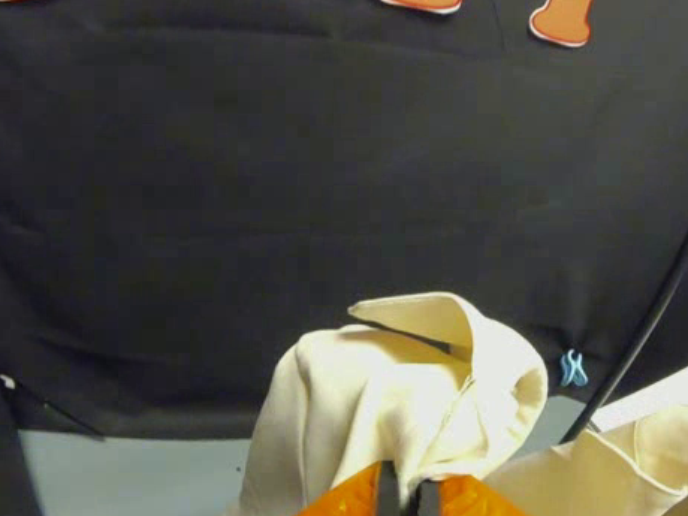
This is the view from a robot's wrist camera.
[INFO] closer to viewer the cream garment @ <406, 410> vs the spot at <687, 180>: the cream garment @ <406, 410>
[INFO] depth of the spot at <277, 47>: 60.4 centimetres
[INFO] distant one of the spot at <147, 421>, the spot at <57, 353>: the spot at <147, 421>
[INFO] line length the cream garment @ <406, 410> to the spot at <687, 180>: 119.7 centimetres
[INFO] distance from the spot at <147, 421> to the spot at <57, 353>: 27.8 centimetres
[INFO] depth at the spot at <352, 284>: 87.4 centimetres
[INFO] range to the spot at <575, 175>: 86.0 centimetres
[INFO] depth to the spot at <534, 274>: 99.1 centimetres
